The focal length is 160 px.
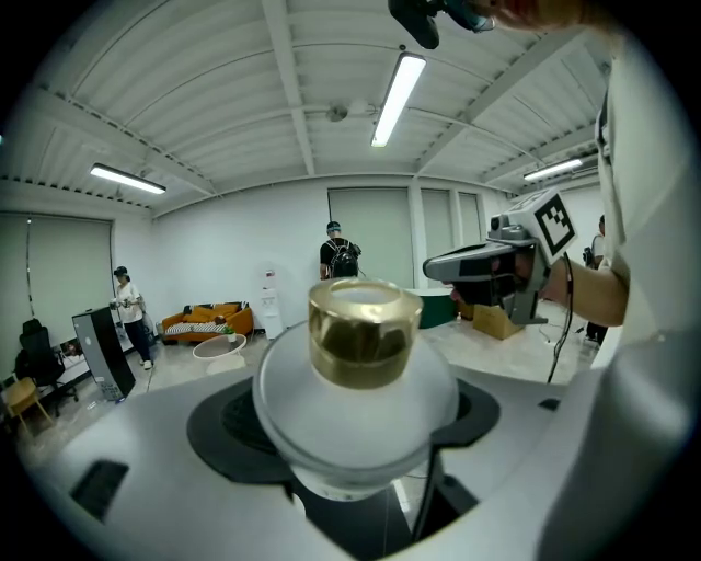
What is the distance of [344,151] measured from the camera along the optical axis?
2276 mm

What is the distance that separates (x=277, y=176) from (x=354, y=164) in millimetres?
1374

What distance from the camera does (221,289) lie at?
2.822 m

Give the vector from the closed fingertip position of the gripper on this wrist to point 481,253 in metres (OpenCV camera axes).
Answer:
(0.140, -0.084, 0.047)

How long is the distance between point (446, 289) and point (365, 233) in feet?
6.475

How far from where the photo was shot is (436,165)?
274.9 cm

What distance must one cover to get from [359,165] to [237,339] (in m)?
3.273

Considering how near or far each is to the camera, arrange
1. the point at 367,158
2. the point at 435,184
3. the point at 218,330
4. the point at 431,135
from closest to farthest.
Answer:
the point at 431,135 → the point at 218,330 → the point at 367,158 → the point at 435,184

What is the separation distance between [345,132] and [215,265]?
327.7 cm

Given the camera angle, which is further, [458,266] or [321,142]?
[321,142]

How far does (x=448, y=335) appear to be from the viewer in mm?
2297

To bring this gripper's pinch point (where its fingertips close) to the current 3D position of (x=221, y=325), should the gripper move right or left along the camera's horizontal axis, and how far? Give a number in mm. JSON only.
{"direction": "left", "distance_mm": 2183}

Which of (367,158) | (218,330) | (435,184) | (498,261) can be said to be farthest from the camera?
(435,184)

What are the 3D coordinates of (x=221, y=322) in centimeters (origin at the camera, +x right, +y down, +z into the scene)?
(-221.0, 73.2, 239.4)

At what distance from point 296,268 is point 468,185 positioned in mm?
4305

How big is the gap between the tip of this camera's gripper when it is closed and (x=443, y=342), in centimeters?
256.3

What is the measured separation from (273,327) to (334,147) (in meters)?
3.111

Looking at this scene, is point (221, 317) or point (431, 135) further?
point (221, 317)

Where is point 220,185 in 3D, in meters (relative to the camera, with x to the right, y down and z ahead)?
(-2.427, -1.779, 2.388)

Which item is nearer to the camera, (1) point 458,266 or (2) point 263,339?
(1) point 458,266

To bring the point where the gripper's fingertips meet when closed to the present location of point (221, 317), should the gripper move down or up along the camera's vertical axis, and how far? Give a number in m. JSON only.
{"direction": "down", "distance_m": 0.592}

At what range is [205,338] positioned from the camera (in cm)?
223.4

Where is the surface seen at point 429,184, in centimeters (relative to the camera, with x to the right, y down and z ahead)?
(169.4, -203.8, 303.7)

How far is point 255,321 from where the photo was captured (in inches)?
116.96

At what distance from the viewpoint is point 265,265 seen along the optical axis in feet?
8.882

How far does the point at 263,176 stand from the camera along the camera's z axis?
247.7cm

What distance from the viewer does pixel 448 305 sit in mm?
2682
